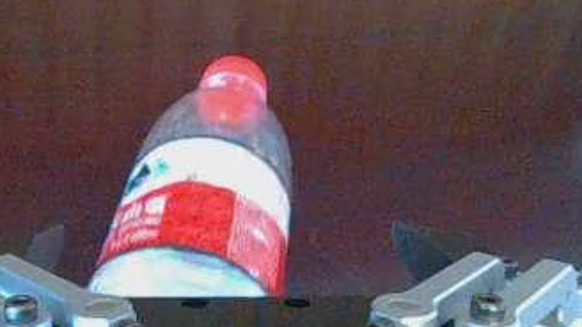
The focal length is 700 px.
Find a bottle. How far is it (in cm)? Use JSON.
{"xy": [201, 221], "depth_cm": 22.0}
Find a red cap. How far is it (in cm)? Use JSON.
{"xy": [236, 79], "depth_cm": 31.1}
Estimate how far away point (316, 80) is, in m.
0.412
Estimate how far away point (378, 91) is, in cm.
40.5
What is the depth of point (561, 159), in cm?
36.4
